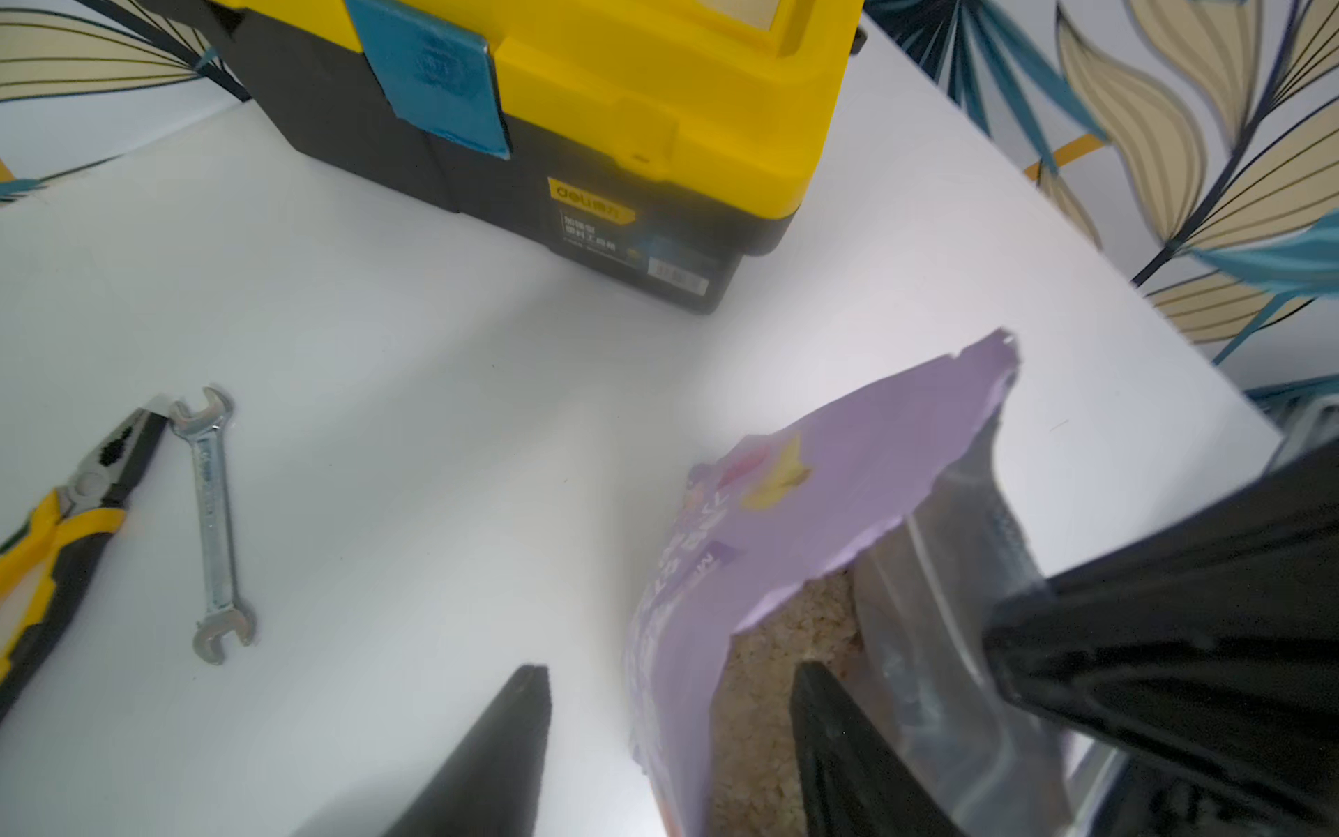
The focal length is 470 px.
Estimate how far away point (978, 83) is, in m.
0.471
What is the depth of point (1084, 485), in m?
0.359
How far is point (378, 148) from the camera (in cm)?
29.8
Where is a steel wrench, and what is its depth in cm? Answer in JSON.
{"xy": [197, 428], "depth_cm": 28.2}
